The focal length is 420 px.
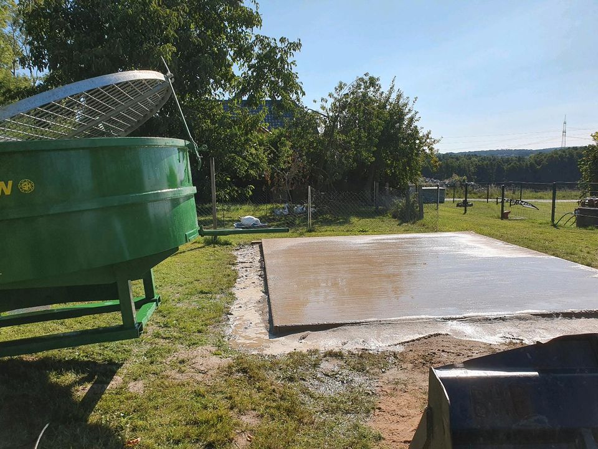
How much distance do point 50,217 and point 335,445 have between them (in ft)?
7.33

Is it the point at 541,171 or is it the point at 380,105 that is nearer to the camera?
the point at 380,105

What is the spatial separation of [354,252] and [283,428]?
5774mm

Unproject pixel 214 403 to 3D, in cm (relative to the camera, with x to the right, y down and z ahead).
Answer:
(-64, 135, 315)

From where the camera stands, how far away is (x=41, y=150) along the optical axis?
92.4 inches

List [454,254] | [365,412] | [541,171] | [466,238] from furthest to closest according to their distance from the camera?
[541,171] > [466,238] > [454,254] > [365,412]

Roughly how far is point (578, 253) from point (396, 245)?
3.63m

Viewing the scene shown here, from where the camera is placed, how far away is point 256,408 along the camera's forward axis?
3.10 meters

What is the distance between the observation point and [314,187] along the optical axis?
18656 mm

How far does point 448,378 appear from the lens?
1.96 m

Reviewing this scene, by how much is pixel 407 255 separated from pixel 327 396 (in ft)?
17.1

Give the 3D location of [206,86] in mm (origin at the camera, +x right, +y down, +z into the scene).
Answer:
(-3107, -4634, 13992)

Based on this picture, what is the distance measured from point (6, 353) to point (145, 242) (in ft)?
4.29

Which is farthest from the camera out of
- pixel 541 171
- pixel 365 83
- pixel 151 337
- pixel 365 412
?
pixel 541 171

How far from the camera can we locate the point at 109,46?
1198 centimetres

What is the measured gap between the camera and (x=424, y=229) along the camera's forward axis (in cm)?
1241

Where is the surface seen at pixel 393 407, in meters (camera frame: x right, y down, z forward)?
(0.71, 1.36, 3.11)

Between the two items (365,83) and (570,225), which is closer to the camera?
(570,225)

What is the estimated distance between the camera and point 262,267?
7.70 metres

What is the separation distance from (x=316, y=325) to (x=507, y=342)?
1.96 meters

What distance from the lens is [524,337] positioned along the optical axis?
14.0 ft

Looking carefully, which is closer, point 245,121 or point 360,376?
point 360,376

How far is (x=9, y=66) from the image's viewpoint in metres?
20.4
